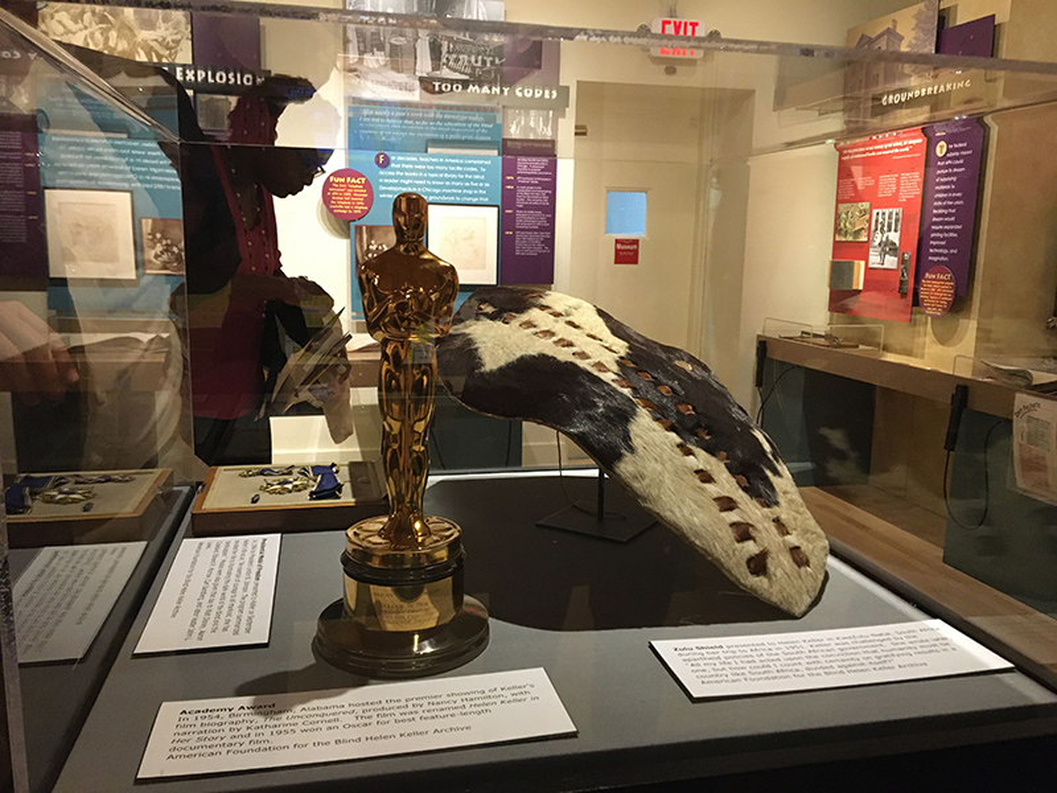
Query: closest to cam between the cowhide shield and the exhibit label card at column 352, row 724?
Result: The exhibit label card
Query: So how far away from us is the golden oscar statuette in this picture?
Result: Around 0.830 meters
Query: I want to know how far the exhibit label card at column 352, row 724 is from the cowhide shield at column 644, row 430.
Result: Around 0.316 meters
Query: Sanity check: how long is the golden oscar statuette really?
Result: Around 0.348 meters
